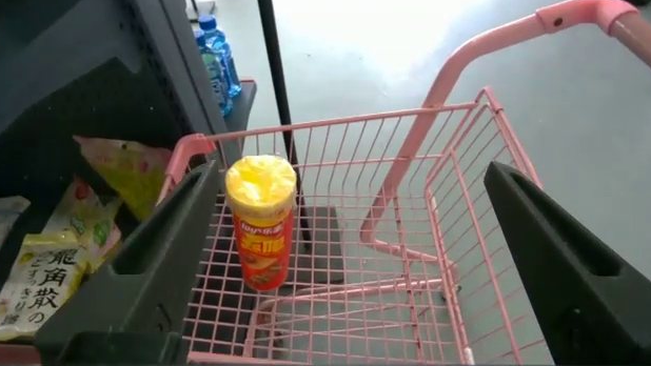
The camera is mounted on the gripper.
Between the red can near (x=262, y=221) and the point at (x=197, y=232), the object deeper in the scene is the red can near (x=262, y=221).
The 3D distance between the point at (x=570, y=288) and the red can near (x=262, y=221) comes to 29 centimeters.
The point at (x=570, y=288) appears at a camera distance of 8 centimeters.
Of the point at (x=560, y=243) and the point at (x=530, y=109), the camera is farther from the point at (x=530, y=109).
